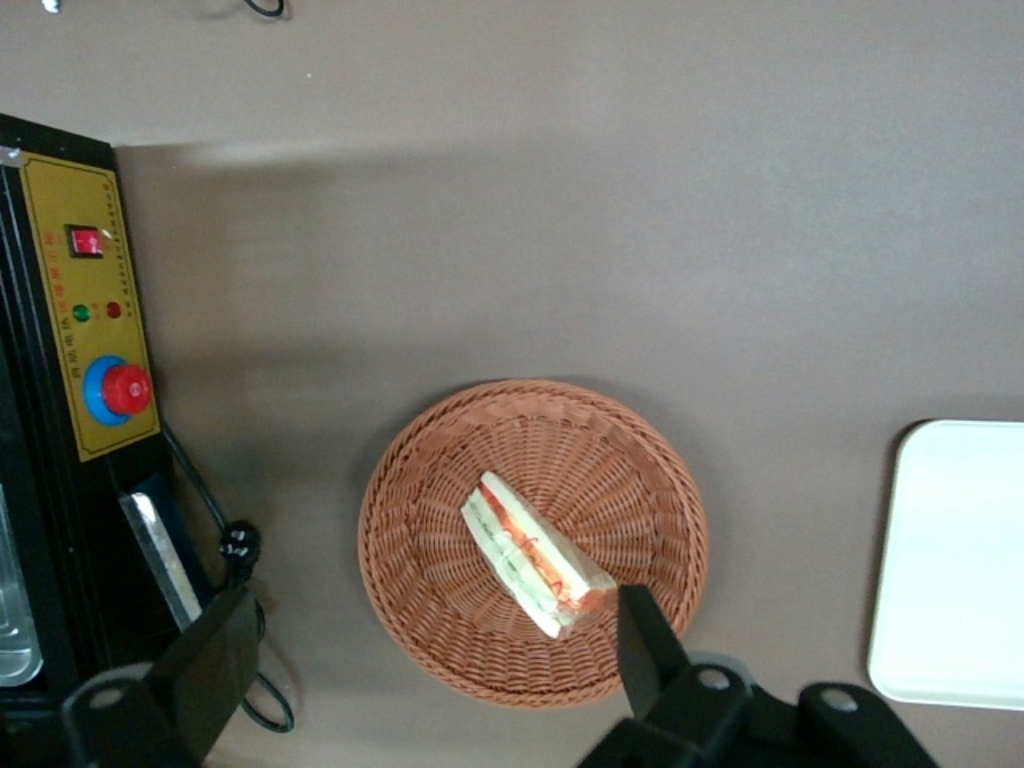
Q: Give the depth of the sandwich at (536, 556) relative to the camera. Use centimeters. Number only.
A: 48.4
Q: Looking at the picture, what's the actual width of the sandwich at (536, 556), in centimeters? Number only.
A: 6.0
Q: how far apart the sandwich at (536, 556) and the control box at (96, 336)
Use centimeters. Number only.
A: 38.9
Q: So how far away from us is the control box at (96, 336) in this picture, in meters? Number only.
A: 0.489
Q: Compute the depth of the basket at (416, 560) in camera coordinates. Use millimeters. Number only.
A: 572
